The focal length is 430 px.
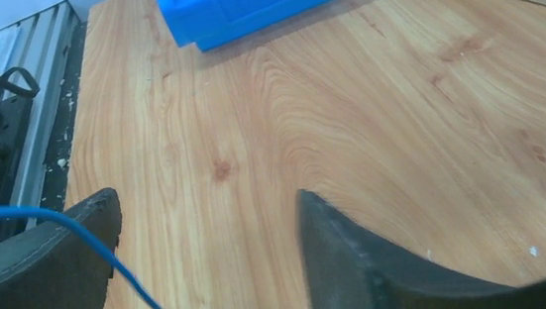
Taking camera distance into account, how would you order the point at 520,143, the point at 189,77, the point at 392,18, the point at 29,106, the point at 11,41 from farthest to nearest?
the point at 11,41, the point at 29,106, the point at 189,77, the point at 392,18, the point at 520,143

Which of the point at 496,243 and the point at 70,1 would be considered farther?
the point at 70,1

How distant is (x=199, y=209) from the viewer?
0.821ft

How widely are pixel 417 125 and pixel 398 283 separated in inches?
7.63

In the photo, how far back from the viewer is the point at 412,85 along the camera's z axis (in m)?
0.271

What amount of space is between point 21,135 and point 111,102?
85 millimetres

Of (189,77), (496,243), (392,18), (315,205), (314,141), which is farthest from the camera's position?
(189,77)

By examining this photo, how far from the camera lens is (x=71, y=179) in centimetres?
29.9

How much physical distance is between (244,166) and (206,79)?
103mm

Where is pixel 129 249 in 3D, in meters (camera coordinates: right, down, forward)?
(-0.085, 0.056, 0.244)

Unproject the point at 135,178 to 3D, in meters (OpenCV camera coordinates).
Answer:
(-0.094, 0.017, 0.282)

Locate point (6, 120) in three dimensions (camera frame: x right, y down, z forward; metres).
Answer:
(-0.242, -0.031, 0.360)

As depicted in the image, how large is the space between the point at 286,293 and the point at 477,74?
17.0 centimetres

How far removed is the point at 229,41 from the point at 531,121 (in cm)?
21.9

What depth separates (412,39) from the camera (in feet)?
0.977

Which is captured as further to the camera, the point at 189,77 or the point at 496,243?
the point at 189,77

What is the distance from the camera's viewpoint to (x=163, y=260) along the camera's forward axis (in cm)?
23.3

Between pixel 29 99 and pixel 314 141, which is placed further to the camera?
pixel 29 99

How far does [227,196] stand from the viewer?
0.823ft

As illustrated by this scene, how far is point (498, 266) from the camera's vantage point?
0.189 meters

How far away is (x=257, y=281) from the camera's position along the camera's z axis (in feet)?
0.693

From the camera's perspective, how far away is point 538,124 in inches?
9.03

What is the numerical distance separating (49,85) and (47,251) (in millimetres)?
380
